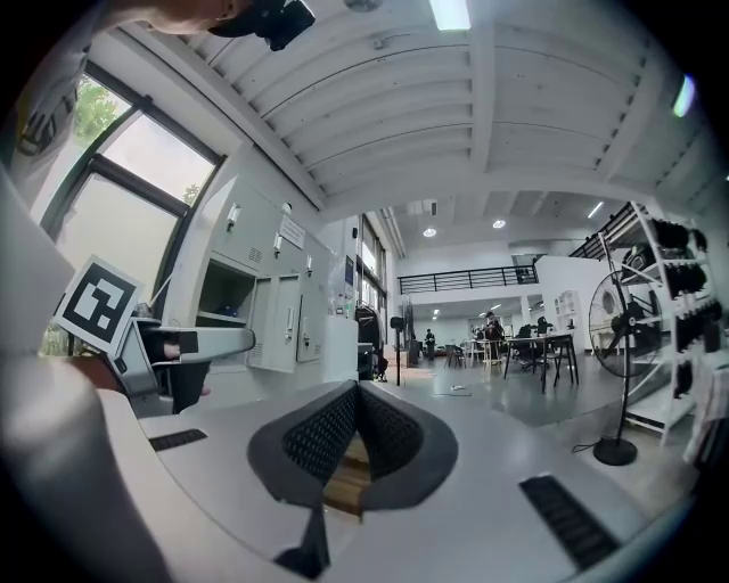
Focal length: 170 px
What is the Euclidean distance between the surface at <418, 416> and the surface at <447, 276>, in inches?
198.2 inches
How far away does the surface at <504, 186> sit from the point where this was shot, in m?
1.307 metres
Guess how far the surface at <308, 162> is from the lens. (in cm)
155.2 centimetres
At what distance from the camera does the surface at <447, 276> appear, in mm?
4489 millimetres
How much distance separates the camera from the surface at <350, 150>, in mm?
1442 millimetres
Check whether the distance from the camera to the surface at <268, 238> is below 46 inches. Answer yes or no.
Yes
